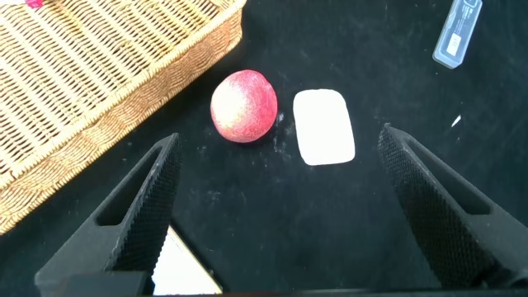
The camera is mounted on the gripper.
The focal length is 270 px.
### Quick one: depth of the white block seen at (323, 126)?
The depth is 305 mm.

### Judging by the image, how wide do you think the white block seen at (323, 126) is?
Something like 64 mm.

